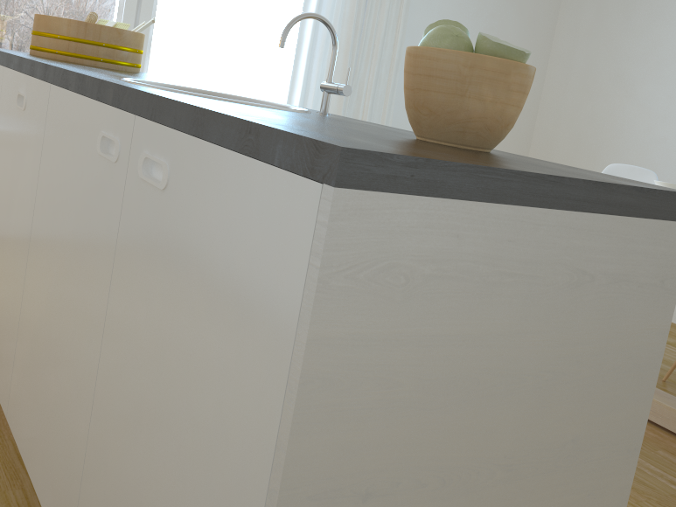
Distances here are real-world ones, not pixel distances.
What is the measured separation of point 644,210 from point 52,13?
11.6ft

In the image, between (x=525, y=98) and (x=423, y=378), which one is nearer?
(x=423, y=378)

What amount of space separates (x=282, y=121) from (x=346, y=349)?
0.37 metres

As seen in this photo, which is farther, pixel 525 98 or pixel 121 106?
pixel 121 106

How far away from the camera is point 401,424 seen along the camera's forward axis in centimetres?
88

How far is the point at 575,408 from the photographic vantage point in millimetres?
1043

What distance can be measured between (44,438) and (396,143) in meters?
1.03

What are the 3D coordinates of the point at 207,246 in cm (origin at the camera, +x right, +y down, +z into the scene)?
(-16, -1, 97)

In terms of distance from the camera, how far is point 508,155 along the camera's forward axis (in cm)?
125

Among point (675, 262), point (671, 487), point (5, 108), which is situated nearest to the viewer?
point (675, 262)

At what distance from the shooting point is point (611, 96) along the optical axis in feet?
17.0

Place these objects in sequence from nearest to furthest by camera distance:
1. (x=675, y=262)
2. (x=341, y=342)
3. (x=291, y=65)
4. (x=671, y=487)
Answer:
(x=341, y=342) → (x=675, y=262) → (x=671, y=487) → (x=291, y=65)

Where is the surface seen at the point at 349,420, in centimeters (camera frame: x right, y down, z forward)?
(1, 17, 83)

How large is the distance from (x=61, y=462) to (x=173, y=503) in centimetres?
53

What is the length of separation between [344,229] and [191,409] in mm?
369

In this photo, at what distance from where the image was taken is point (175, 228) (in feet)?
3.49

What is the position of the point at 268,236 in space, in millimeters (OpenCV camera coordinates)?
(-76, -19, 845)

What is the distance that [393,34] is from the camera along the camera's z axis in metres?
4.76

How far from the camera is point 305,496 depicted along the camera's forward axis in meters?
0.83

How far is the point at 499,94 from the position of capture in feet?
3.74

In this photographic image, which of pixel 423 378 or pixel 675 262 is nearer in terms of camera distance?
pixel 423 378

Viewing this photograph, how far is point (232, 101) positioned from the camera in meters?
1.41

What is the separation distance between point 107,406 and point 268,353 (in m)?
0.54
